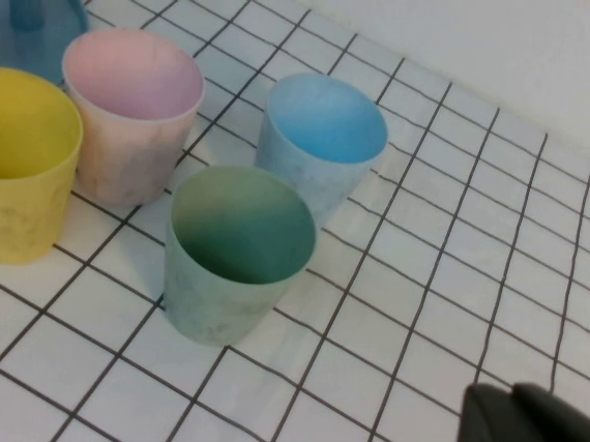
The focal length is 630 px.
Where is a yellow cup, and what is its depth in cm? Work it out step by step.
Pixel: (4, 129)
Edge pixels: (5, 68), (5, 262)
Size in the image = 262 - 68 = 194 px
Real size ≈ 10.3 cm
Distance from the camera = focal length × real size / size in the image = 630 × 10.3 / 194 = 33.4 cm
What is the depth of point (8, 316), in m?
0.340
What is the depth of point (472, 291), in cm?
44.2
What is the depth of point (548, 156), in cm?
55.3
